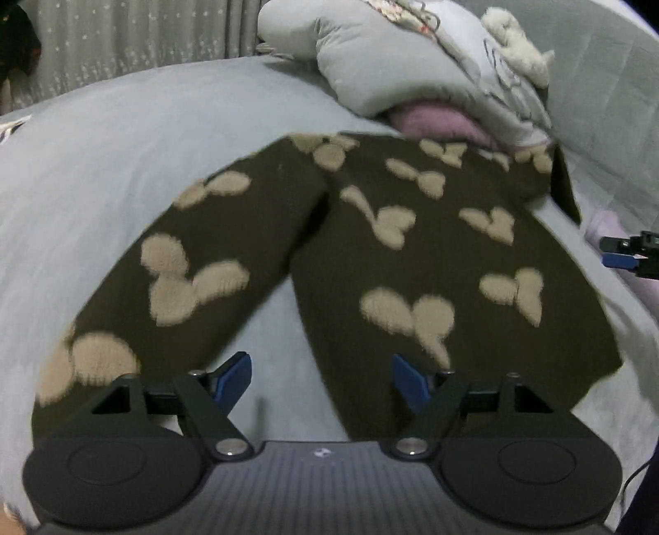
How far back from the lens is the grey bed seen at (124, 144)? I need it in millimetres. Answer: The grey bed seen at (124, 144) has a depth from the camera of 397 mm.
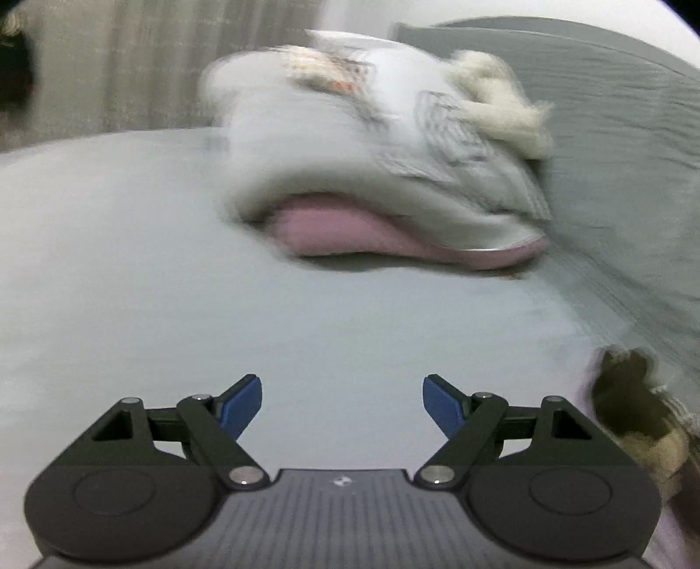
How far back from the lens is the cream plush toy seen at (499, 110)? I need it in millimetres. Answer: The cream plush toy seen at (499, 110) has a depth from the camera of 455 mm.
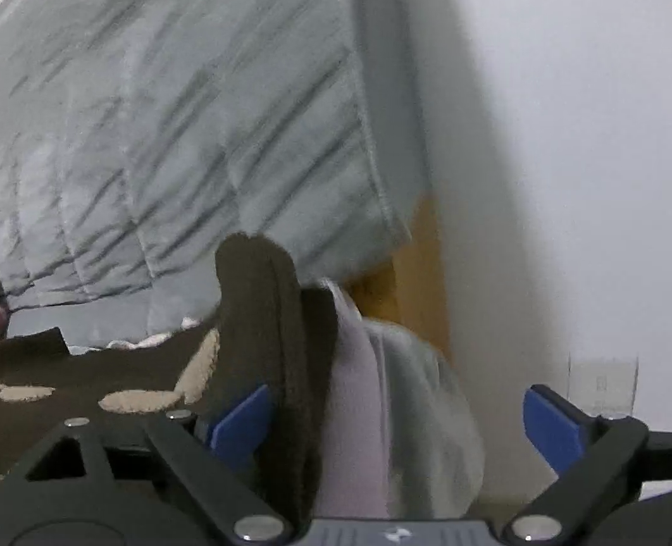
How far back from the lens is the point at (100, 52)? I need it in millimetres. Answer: The point at (100, 52) has a depth from the camera of 456 mm.
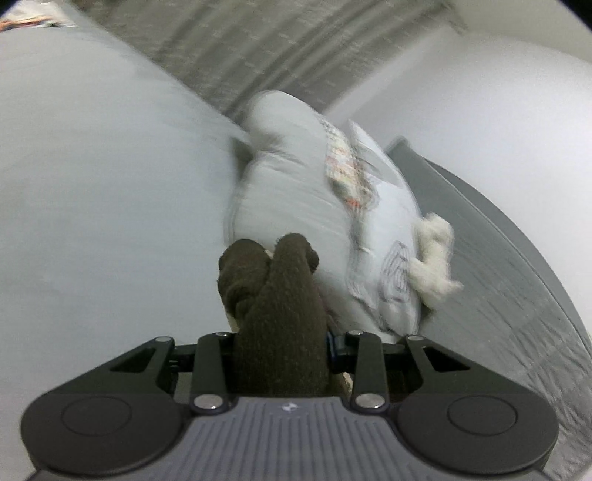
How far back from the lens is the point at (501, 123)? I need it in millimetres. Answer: The point at (501, 123) has a depth from the camera of 1025 mm.
